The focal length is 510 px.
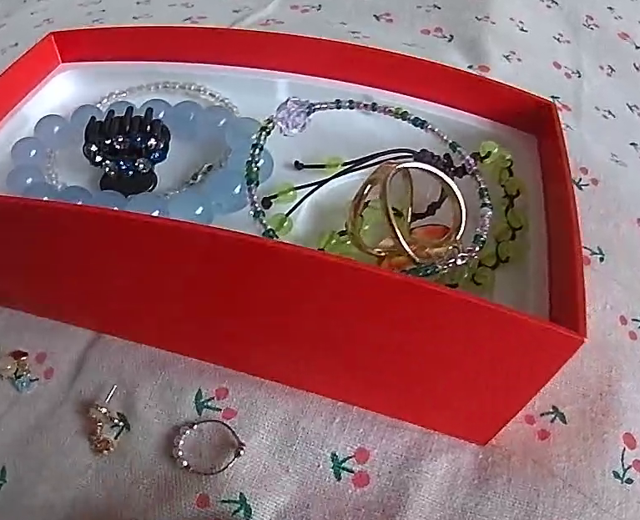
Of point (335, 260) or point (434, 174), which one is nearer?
point (335, 260)

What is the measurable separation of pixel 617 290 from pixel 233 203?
14.0cm

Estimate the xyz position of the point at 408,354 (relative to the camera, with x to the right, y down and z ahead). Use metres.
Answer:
(0.020, 0.020, 0.111)

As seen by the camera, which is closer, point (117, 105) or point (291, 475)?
point (291, 475)

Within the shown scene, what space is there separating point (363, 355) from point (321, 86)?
3.57 inches

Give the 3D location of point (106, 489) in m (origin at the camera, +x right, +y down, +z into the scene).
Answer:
(-0.054, 0.057, 0.112)

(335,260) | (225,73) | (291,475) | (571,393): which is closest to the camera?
(335,260)

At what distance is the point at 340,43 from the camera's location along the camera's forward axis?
0.155 m

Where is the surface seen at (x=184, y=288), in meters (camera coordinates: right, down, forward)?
(-0.031, 0.006, 0.115)

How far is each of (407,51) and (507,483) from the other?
205mm

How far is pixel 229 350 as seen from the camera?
0.131 meters

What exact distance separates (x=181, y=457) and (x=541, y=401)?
105 mm

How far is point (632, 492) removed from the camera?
11.9cm

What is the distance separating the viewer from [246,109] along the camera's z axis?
0.531 ft

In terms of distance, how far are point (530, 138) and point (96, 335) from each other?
0.149m

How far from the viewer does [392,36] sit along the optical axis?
10.38 inches

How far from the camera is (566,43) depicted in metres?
0.282

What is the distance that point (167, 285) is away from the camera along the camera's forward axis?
11.6 centimetres

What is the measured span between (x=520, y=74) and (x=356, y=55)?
0.145 m

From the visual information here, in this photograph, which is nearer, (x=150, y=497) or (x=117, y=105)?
(x=150, y=497)

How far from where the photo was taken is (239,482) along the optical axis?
0.117 m

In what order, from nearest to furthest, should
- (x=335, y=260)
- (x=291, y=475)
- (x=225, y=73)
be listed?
(x=335, y=260), (x=291, y=475), (x=225, y=73)

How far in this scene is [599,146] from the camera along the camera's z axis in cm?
22.0
